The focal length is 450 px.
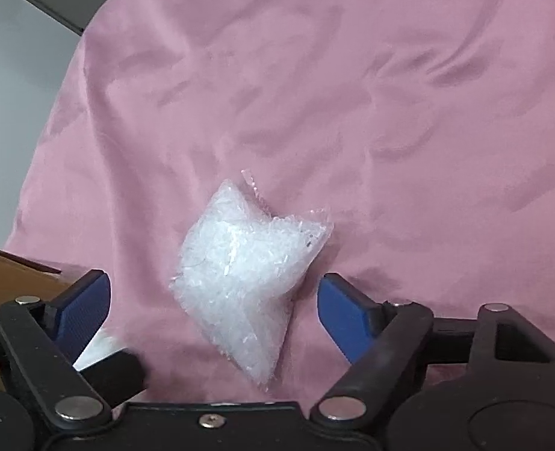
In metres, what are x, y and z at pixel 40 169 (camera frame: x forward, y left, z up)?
(0.386, 0.225, 0.050)

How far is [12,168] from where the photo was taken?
1.19 metres

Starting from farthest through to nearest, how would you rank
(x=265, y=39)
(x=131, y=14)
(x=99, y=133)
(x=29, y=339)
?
(x=131, y=14)
(x=99, y=133)
(x=265, y=39)
(x=29, y=339)

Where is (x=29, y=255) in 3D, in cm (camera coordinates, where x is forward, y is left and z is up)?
(35.0, 21.3, -3.1)

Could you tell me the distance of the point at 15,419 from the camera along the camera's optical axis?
0.165ft

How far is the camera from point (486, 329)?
8.6cm

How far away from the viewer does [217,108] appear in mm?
242

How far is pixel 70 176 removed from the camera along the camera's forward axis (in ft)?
1.10

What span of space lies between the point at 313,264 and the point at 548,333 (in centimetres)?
9.2

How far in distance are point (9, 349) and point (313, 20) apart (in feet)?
0.68

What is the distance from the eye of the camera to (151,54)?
0.31 metres

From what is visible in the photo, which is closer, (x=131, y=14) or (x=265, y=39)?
(x=265, y=39)

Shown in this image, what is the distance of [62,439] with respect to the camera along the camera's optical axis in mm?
51

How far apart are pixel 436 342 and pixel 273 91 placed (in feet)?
0.53

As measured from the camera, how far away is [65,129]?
0.37m

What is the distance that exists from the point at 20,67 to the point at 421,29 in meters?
1.39

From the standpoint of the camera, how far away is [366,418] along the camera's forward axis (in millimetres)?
60

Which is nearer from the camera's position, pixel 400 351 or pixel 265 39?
pixel 400 351

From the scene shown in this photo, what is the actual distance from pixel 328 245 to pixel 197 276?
0.05 m

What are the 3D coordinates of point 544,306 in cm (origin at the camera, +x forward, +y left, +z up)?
(11.3, -7.8, -2.5)

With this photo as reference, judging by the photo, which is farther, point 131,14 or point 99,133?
point 131,14

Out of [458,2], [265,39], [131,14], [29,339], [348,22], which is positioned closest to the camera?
[29,339]

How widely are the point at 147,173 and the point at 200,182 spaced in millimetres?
52
